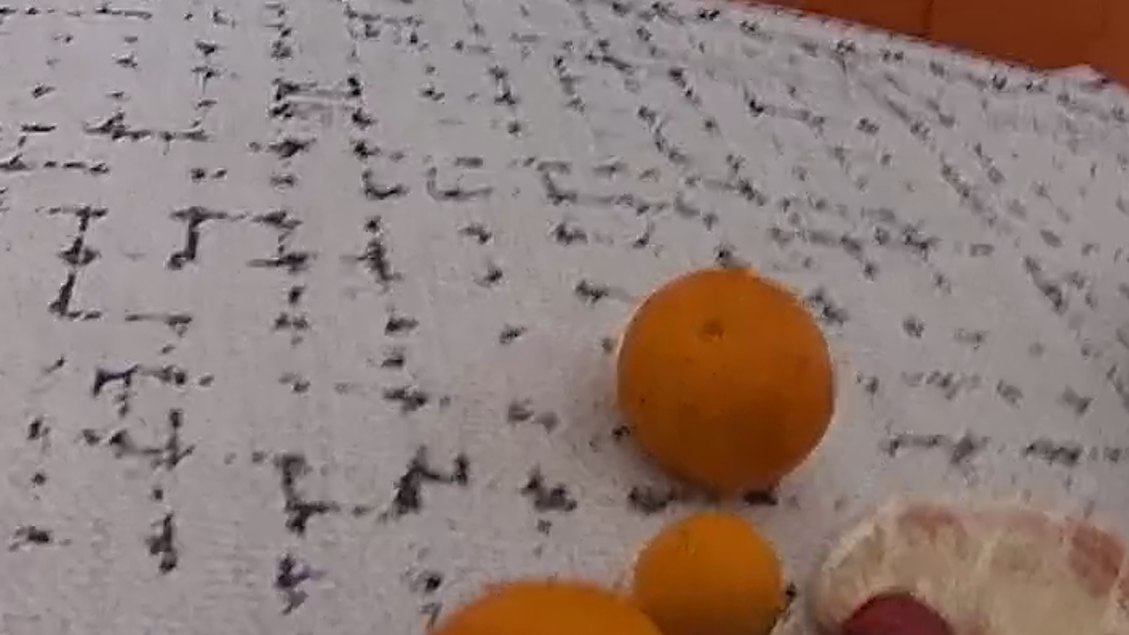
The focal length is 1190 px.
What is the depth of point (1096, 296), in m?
0.34
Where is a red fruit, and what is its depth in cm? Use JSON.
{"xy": [897, 634], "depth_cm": 17.9}
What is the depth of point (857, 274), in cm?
30.5
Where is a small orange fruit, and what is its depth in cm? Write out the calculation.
Pixel: (720, 359)
Edges: (675, 281), (776, 482)
Size in the image = √((776 - 675)² + (482 - 281)²) = 225 px
Actual size ≈ 4.2 cm
Distance from the camera = focal length × actual size / size in the image = 1190 × 4.2 / 225 = 22.2 cm
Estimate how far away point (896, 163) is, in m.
0.38
